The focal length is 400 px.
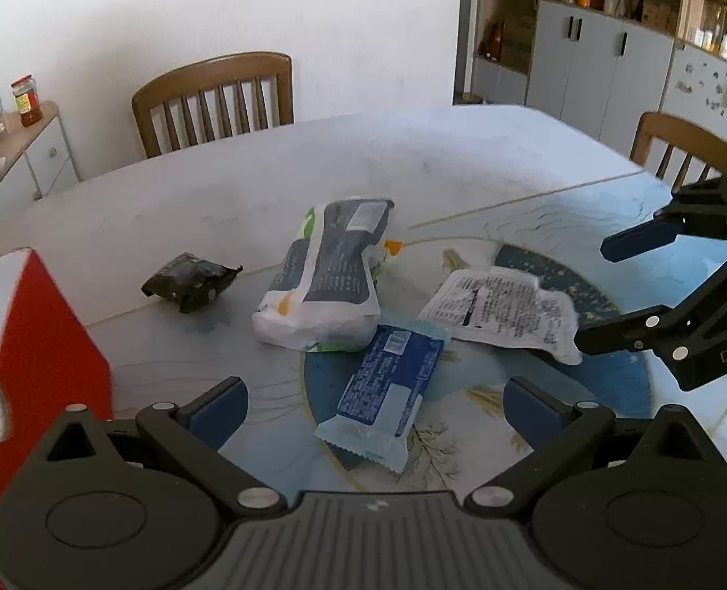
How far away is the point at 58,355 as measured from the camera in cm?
16.5

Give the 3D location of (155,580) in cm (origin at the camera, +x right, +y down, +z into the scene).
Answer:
(-2.8, 3.8, 3.7)

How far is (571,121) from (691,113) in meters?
0.830

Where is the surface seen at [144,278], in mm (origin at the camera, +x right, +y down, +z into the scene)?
(-189, -13, 308)

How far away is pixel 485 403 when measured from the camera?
8.83 inches

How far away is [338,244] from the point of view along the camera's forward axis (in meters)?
0.243

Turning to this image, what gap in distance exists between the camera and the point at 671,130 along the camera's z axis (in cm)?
66.7

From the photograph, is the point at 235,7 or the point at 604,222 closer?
the point at 604,222

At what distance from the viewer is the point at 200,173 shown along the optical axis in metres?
0.437

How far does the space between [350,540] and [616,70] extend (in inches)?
94.59

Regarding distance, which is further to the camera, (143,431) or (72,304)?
(72,304)

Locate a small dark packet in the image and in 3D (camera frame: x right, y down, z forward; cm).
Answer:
[191, 279], at (-11.9, -1.0, 25.9)

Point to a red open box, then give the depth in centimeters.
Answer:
(45, 335), 15.6 centimeters

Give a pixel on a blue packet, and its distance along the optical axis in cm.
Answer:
[388, 394], 21.5 cm

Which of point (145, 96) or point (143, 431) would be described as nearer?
point (143, 431)

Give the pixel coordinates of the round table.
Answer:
(434, 154)

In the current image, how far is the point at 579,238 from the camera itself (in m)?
0.343

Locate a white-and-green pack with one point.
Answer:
[327, 282]

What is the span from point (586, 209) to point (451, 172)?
0.519 ft

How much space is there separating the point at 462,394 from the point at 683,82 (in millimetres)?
2098

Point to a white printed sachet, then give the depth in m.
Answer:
(503,309), 0.259 m

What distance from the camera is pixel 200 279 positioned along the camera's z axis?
26.2 cm

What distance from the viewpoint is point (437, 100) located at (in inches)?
50.54
